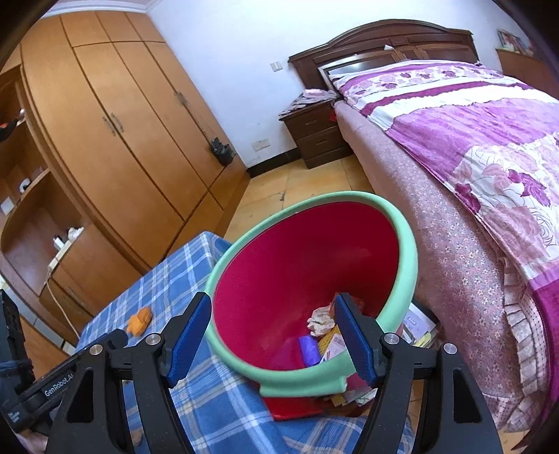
As far as I can tell, pixel (196, 402) is 175 millimeters from the camera.
The depth at pixel (224, 196) is 1711 millimeters.
The camera is separated from pixel (409, 148) by 471 millimeters.
